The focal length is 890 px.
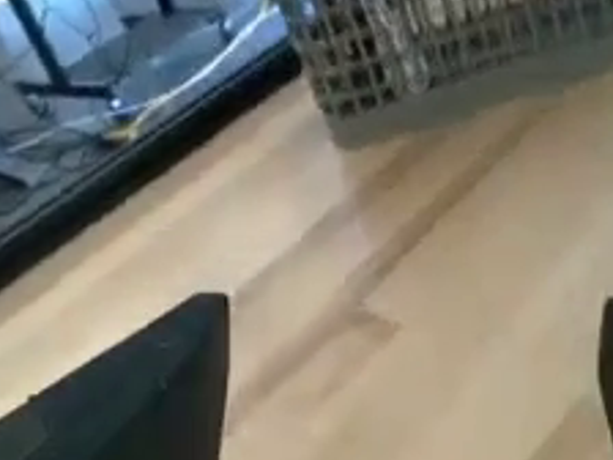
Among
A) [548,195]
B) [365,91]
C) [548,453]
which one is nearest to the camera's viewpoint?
[548,453]

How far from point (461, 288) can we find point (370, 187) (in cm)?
9.5

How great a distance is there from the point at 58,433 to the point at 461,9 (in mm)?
380

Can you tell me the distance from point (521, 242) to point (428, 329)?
0.055 m

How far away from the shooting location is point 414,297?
1.115 feet

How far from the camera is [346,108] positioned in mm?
447

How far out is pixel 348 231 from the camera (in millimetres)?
393

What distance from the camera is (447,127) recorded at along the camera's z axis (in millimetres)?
438

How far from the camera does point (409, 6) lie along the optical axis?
414 millimetres

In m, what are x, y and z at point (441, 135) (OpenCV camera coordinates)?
(0.067, -0.047, 0.435)

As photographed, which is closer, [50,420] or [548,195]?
[50,420]

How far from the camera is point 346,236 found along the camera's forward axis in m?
0.389

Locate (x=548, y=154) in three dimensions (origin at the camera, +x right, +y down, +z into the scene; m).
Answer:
(0.107, -0.034, 0.389)

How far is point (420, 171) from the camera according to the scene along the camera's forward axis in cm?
41.2

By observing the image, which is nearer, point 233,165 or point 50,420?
point 50,420

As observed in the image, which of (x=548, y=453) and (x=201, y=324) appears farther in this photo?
(x=548, y=453)

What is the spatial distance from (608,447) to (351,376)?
22.6 centimetres

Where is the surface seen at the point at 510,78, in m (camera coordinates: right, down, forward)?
(0.101, -0.076, 0.435)

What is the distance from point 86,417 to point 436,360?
0.817 ft

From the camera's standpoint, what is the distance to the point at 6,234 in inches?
18.29

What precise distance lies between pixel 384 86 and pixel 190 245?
12.3cm

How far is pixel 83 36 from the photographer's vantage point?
288.7 cm

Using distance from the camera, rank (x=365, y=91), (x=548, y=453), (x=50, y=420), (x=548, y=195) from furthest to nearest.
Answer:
(x=365, y=91) → (x=548, y=195) → (x=548, y=453) → (x=50, y=420)
